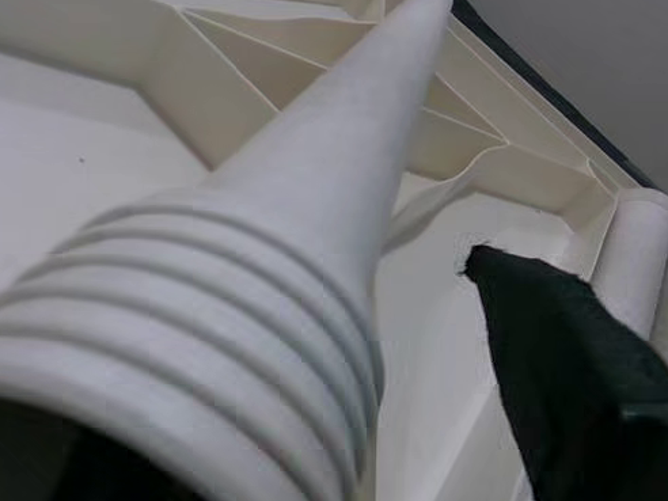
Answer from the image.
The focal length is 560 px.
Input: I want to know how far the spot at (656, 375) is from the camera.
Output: 6.6 cm
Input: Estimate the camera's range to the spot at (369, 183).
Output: 11.9 cm
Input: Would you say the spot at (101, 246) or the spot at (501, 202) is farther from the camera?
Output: the spot at (501, 202)
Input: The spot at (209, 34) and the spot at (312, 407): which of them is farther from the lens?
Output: the spot at (209, 34)
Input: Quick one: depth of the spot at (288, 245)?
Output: 8.0 cm
